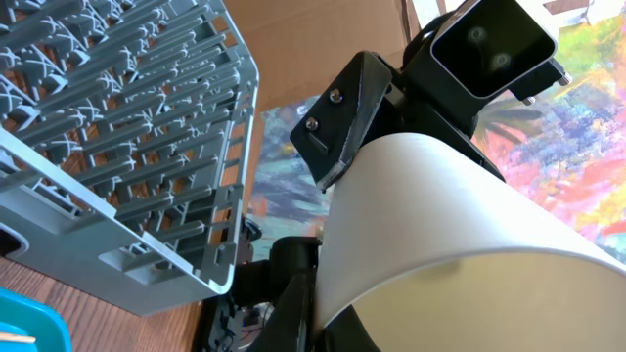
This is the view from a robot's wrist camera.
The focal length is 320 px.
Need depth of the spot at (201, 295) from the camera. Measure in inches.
13.2 inches

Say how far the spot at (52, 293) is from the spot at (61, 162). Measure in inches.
4.6 inches

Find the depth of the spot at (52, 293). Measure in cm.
27.2 centimeters

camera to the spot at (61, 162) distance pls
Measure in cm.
29.0 centimeters

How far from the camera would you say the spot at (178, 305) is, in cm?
34.7 centimeters

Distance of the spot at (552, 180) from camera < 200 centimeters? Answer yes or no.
yes

